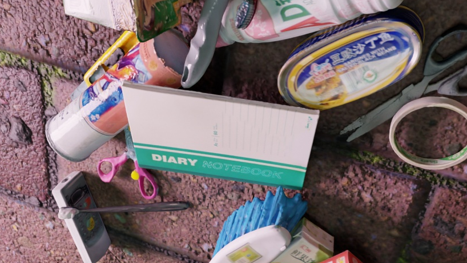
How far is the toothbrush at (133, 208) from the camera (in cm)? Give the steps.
Opposite edges: (58, 213), (189, 206)
Physical span parallel to the image plane ≈ 18.0 cm
Span in pixels = √((189 - 58)² + (213 - 206)²) = 131 px
Focal length ≈ 520 px
Distance = focal length × physical span / span in pixels = 520 × 18.0 / 131 = 71.5 cm
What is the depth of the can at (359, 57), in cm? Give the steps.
Opposite edges: (277, 85), (424, 33)
Physical span parallel to the image plane ≈ 15.7 cm
Span in pixels = √((424 - 277)² + (85 - 33)²) = 156 px
Distance = focal length × physical span / span in pixels = 520 × 15.7 / 156 = 52.3 cm
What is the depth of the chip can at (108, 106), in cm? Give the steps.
Opposite edges: (51, 146), (187, 43)
Physical span parallel to the image plane ≈ 20.6 cm
Span in pixels = √((187 - 51)² + (146 - 43)²) = 171 px
Distance = focal length × physical span / span in pixels = 520 × 20.6 / 171 = 62.6 cm
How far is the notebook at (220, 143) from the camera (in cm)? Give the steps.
Opposite edges: (128, 123), (311, 148)
Physical span parallel to the image plane ≈ 21.2 cm
Span in pixels = √((311 - 128)² + (148 - 123)²) = 185 px
Distance = focal length × physical span / span in pixels = 520 × 21.2 / 185 = 59.6 cm
